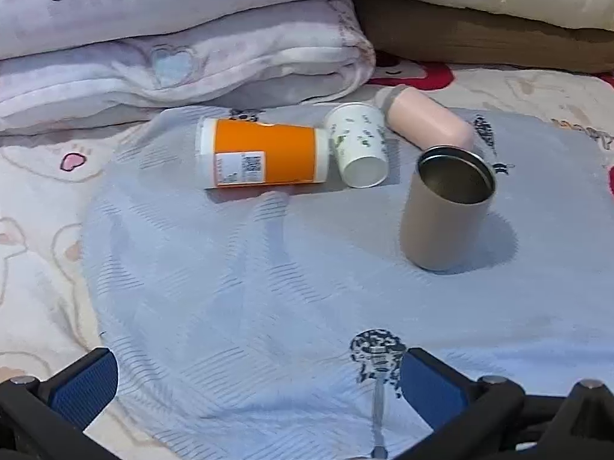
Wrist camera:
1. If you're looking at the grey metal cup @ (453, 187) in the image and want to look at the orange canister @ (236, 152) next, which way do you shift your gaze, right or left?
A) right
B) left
B) left
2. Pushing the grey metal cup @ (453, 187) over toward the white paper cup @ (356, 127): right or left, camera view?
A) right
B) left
B) left
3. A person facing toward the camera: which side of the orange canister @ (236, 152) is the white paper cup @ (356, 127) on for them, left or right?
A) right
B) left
B) left
